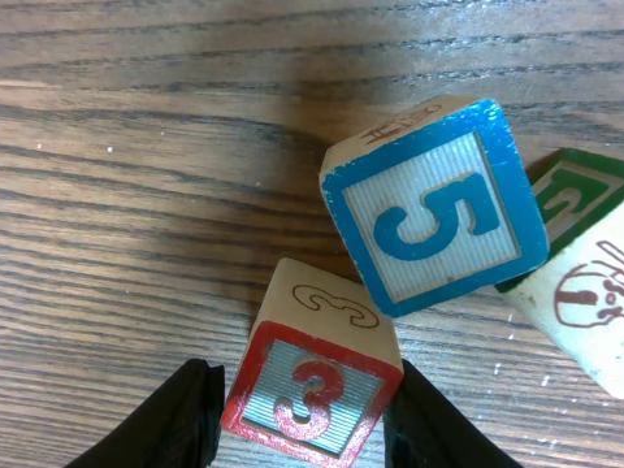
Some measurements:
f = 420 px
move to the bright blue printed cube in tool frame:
Right: 2.4 cm, up: 4.8 cm, back: 0.7 cm.
